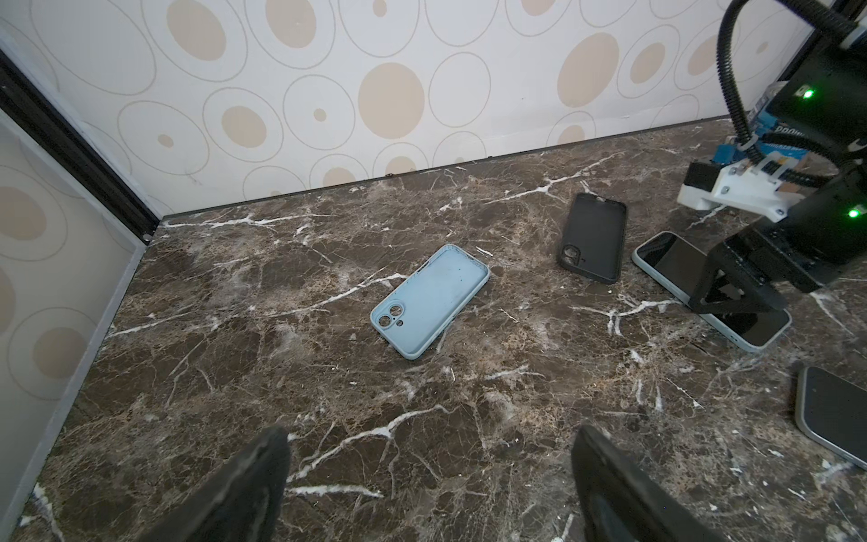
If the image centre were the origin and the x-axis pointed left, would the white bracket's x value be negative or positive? negative
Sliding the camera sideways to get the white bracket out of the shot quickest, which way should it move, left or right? left
